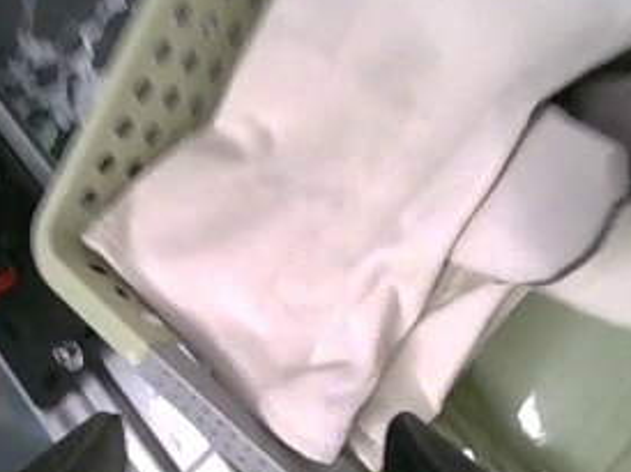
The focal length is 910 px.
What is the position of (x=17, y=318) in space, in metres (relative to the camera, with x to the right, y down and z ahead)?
(-0.143, 0.040, 0.425)

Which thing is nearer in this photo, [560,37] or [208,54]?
[560,37]

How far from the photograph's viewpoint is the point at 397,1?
0.301 metres

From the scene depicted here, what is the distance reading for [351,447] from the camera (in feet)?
0.930

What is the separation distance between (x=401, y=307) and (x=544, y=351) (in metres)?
0.061

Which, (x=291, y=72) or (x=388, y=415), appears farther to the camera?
(x=291, y=72)

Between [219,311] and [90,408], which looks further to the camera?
[90,408]

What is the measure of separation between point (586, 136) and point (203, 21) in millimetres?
147

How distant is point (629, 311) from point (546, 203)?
1.75 inches

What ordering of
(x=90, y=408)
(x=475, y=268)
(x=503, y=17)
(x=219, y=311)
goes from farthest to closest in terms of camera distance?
(x=90, y=408) → (x=219, y=311) → (x=503, y=17) → (x=475, y=268)

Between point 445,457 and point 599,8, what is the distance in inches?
7.66

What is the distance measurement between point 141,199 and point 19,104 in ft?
0.492

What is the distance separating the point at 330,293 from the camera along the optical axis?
1.020 feet

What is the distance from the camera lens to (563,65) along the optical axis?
0.269 m

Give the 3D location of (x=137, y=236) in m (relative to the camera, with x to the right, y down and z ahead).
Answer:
(-0.063, 0.000, 0.319)

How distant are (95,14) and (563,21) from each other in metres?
0.225

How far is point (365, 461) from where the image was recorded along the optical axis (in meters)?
0.280

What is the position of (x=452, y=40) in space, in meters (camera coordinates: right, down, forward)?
(0.043, -0.062, 0.296)

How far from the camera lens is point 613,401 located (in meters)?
0.306

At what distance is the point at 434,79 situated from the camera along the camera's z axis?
0.298 m

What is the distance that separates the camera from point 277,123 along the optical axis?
0.321 metres

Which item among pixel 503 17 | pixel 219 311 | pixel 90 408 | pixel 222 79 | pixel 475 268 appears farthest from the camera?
pixel 90 408

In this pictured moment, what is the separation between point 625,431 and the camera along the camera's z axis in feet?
0.996
